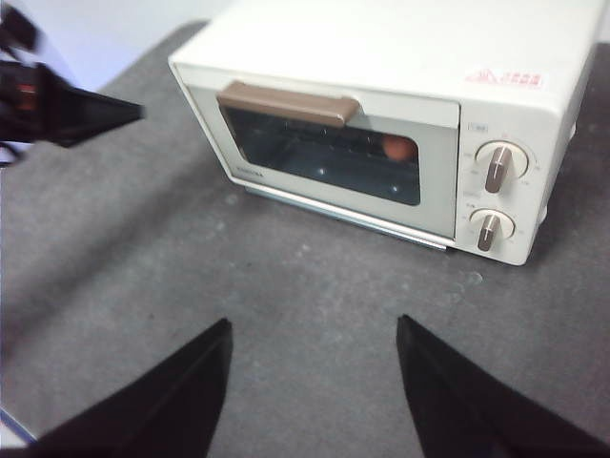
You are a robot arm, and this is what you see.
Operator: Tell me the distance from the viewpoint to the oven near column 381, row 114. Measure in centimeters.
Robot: 34.2 cm
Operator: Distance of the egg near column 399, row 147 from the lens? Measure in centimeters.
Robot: 38.2 cm
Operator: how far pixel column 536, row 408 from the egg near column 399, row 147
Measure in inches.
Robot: 12.8 in
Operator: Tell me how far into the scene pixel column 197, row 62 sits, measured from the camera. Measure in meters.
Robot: 0.412 m
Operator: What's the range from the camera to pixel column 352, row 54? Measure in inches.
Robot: 14.1 in
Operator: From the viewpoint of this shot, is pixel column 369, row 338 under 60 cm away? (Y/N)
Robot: Y
